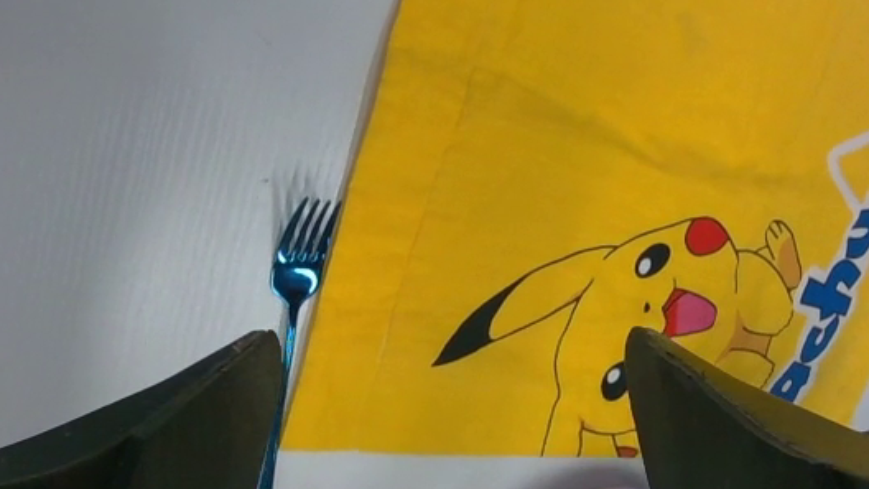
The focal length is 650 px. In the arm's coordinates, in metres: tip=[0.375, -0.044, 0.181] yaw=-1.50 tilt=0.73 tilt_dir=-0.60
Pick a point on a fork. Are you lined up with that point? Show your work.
Fork: pixel (300, 256)
Where the gripper would land if it went straight down: (272, 203)
Error right in the image ~ 0.011 m
Error up in the image ~ -0.027 m
Image right, in the arm's axes = (cos(yaw), sin(yaw)) = (cos(-1.50), sin(-1.50)) = (0.071, -0.997)
Image up, in the arm's axes = (-sin(yaw), cos(yaw)) = (0.997, 0.071)
Move = error right * image right + error up * image up = 0.011 * (0.071, -0.997) + (-0.027) * (0.997, 0.071) = (-0.026, -0.013) m
New position = tip + move = (0.375, -0.044) + (-0.026, -0.013) = (0.349, -0.057) m
Length of the move = sqrt((-0.026)**2 + (-0.013)**2) = 0.029 m
Lined up (within 0.02 m)? 0.029 >= 0.02, so no
